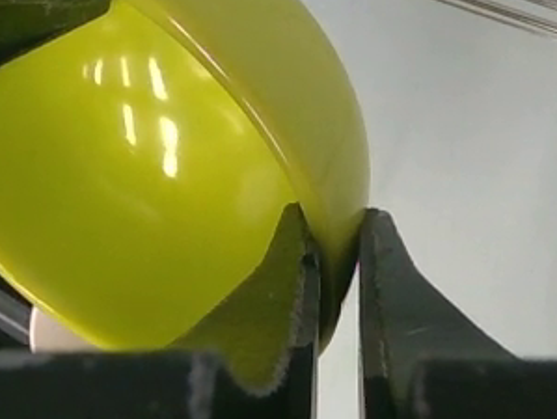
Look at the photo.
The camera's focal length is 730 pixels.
- Taking 10 centimetres as the threshold, is the spot at pixel (556,2) beyond it from the camera?
A: No
B: Yes
- B: Yes
- Find the depth of the spot at pixel (395,0).
A: 34.9 centimetres
B: 17.0 centimetres
- A: 34.9 centimetres
- What's the distance from my viewpoint to the spot at pixel (149,41)?
A: 27.8 centimetres
B: 11.4 centimetres
C: 17.7 centimetres
- C: 17.7 centimetres
- Estimate depth: the spot at pixel (302,229).
A: 12.5 centimetres
B: 48.2 centimetres
C: 24.6 centimetres
- A: 12.5 centimetres
- how much behind the spot at pixel (34,112) is the spot at pixel (543,306)
A: 16.2 centimetres
B: 10.6 centimetres
C: 7.0 centimetres
D: 4.6 centimetres
- A: 16.2 centimetres
- please estimate depth for the spot at pixel (379,174)
A: 77.8 centimetres
B: 163.7 centimetres
C: 37.0 centimetres
- C: 37.0 centimetres
